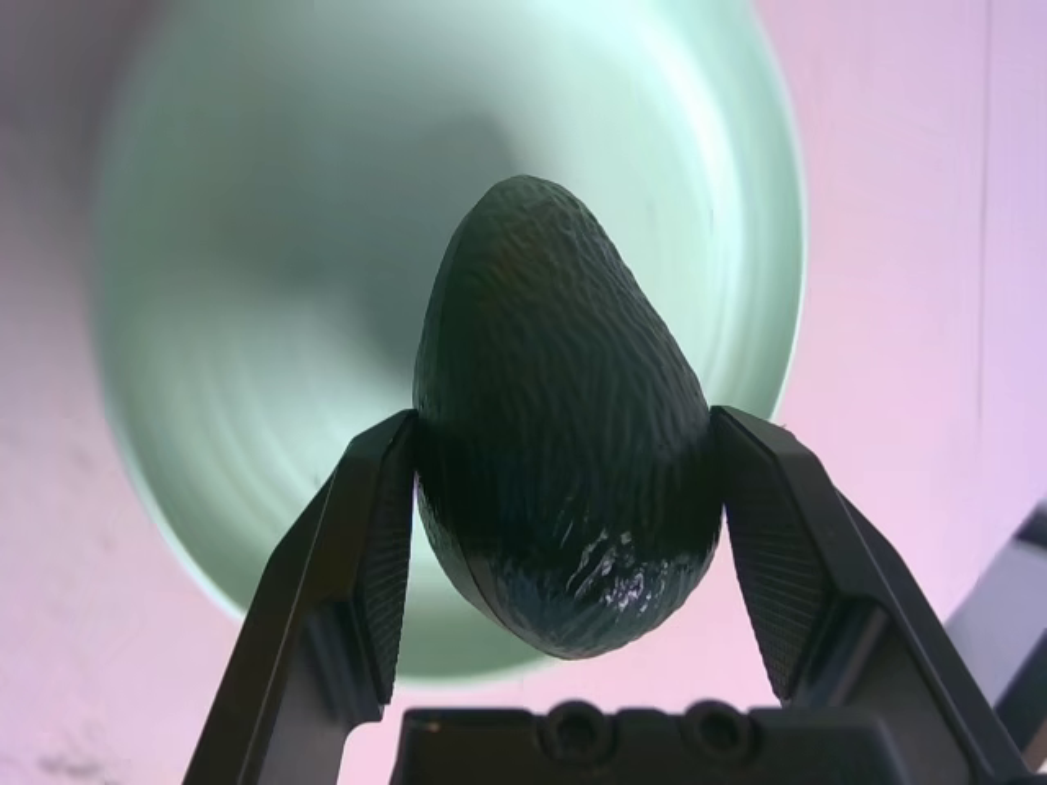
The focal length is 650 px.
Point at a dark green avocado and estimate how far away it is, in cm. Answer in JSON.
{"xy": [568, 499], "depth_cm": 9.4}
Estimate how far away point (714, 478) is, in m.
0.11
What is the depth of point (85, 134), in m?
0.11
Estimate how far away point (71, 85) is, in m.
0.11
